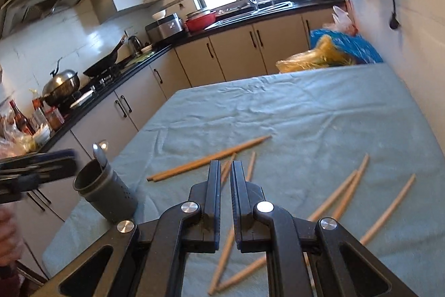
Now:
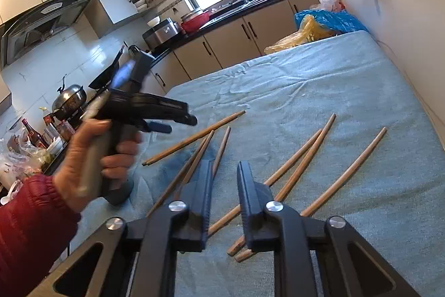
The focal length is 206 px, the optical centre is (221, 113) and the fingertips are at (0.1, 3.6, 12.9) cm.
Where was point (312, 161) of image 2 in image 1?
[350, 204]
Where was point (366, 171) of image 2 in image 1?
[398, 216]
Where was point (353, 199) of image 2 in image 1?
[388, 243]
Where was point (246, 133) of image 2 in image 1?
[275, 163]
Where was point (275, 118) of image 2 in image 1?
[307, 151]
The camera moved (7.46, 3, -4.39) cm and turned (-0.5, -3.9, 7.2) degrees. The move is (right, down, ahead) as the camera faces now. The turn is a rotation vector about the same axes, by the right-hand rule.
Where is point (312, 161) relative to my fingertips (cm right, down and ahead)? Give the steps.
Same point in image 1: (350, 204)
Lens distortion: too large to triangulate
Depth by eye ~ 23.7 cm
Right of the camera ~ 11.4 cm
Down from the camera ~ 6.1 cm
From the fingertips = (right, down, depth) - fingertips = (11.4, 6.1, 23.7) - (0.1, 3.6, 12.9) = (11.3, 2.5, 10.8) cm
If I closed now, would that point be between the fingertips? no
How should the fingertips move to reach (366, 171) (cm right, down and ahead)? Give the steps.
Same point in image 1: (398, 216)
Lens distortion: too large to triangulate
Depth by eye ~ 18.2 cm
Right of the camera ~ 16.2 cm
Down from the camera ~ 6.5 cm
From the fingertips = (right, down, depth) - fingertips = (16.2, 6.5, 18.2) - (0.1, 3.6, 12.9) = (16.1, 2.9, 5.3) cm
If I closed now, would that point be between the fingertips? no
